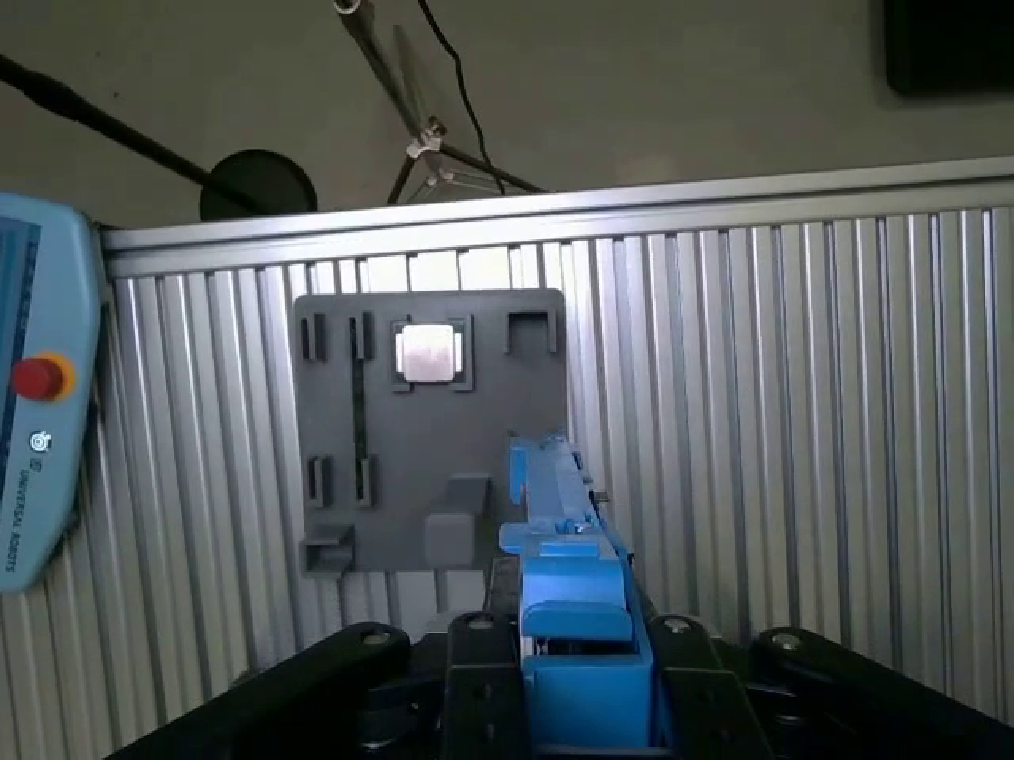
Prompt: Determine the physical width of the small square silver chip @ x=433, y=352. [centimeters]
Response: 4.3 cm

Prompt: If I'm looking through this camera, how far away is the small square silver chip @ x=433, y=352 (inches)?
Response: 18.1 in

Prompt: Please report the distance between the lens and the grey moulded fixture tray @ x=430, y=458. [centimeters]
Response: 47.6 cm

